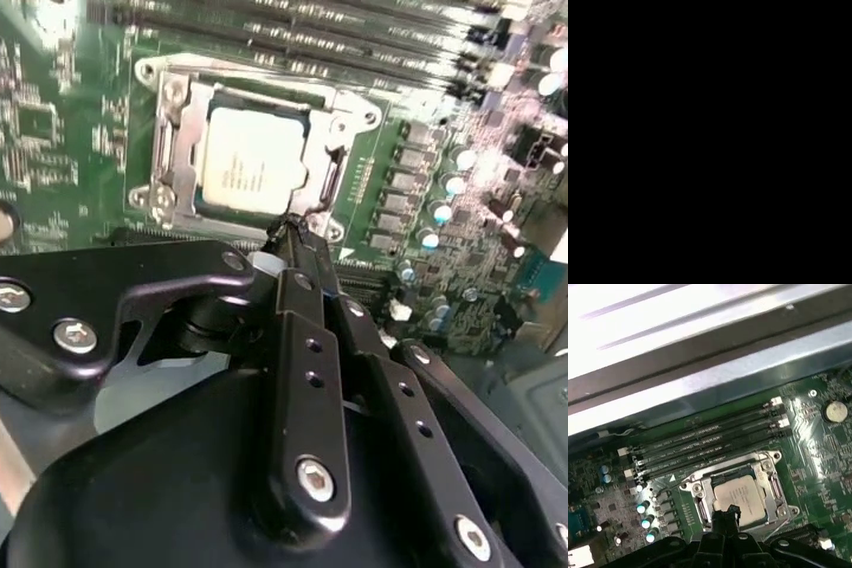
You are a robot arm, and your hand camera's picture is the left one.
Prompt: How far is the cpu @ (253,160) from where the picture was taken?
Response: approximately 20 cm

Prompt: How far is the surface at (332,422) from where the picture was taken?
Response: approximately 8 cm

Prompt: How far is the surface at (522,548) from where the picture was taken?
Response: approximately 8 cm

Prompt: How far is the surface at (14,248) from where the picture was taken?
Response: approximately 23 cm

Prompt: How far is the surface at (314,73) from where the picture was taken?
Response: approximately 19 cm

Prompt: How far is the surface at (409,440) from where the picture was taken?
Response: approximately 8 cm

